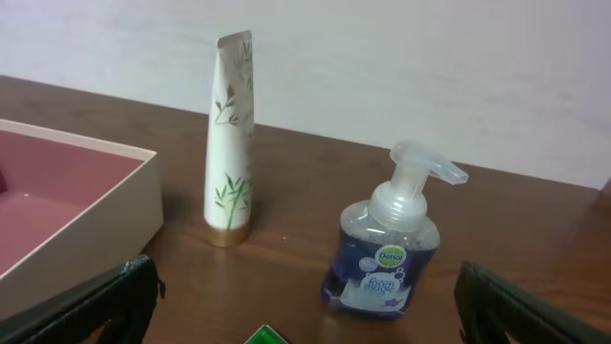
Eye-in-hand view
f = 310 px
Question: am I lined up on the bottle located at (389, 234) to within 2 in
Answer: No.

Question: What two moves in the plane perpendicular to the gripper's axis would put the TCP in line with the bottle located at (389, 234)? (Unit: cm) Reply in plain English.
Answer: Aligning the claw with the bottle located at (389, 234) in the gripper frame takes 6.4 cm to the right and 6.9 cm down.

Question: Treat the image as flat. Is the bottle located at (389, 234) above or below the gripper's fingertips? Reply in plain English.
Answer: The bottle located at (389, 234) appears above the gripper's fingertips in the image.

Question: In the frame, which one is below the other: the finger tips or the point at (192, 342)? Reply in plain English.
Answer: The point at (192, 342) appears below the finger tips in the frame.

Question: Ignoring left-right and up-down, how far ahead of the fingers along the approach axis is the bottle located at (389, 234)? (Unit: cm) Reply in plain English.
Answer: In the pointing direction, the distance still to close between the jaws and the bottle located at (389, 234) is 12.0 cm.

